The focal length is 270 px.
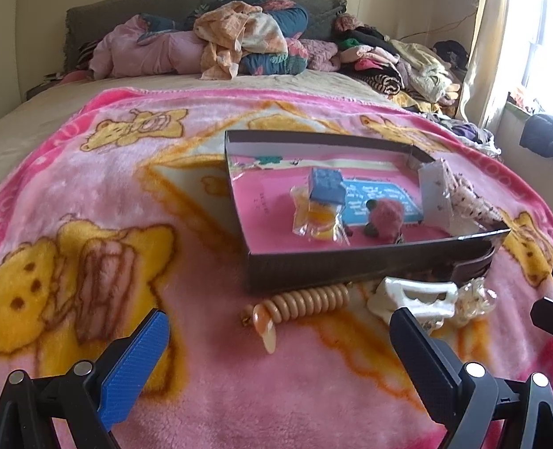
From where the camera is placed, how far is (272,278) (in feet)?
0.57

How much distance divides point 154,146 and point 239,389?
0.35 metres

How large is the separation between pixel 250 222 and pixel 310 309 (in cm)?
10.5

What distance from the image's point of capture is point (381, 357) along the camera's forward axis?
15.7 cm

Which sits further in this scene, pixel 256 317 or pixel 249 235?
pixel 249 235

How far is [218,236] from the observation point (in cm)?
23.0

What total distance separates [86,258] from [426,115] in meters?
1.77

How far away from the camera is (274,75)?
111.3 cm

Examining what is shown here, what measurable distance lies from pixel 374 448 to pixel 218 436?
89 mm

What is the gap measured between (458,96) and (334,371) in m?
1.98

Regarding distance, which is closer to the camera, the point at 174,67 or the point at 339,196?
the point at 339,196

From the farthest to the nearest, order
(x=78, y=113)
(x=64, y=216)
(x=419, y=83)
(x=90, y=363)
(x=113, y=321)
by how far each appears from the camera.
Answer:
(x=419, y=83) > (x=78, y=113) > (x=64, y=216) > (x=113, y=321) > (x=90, y=363)

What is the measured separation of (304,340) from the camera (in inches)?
6.41

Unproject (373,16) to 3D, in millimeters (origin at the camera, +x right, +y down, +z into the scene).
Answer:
(834, -1835, 1758)

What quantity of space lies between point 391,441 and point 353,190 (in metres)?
0.26

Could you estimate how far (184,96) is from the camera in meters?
0.60

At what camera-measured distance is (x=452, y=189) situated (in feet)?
0.84

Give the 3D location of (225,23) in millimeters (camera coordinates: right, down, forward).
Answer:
(-217, -858, 917)

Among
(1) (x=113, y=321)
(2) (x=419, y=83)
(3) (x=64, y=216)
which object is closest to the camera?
(1) (x=113, y=321)

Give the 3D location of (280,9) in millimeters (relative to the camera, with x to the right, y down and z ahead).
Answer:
(22, -1116, 1089)

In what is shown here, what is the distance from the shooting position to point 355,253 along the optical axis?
174mm

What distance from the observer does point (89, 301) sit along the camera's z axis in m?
0.15

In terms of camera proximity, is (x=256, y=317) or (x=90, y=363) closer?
(x=90, y=363)
